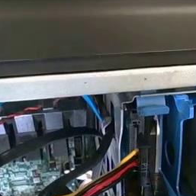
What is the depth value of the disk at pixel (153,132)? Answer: That's 0.173m.
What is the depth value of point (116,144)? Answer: That's 0.191m.
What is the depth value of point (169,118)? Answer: That's 0.213m.
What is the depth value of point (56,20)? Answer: That's 0.126m.
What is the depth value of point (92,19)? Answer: That's 0.128m.
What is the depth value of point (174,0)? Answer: That's 0.133m.
